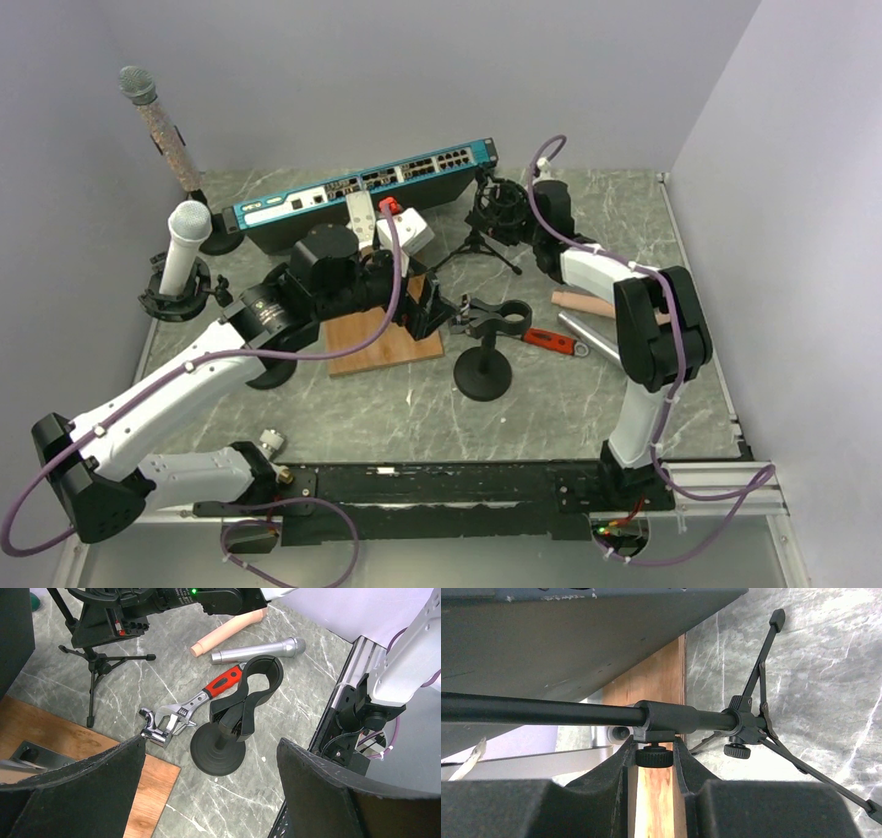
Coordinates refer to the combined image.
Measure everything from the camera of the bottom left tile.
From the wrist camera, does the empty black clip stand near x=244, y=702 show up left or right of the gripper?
right
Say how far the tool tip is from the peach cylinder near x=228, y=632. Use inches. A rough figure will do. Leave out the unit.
18
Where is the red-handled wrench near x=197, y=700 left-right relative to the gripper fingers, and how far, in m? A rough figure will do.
left by 0.04
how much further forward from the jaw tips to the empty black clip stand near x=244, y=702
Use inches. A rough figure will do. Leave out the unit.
3
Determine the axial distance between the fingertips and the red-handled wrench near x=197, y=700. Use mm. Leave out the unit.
241
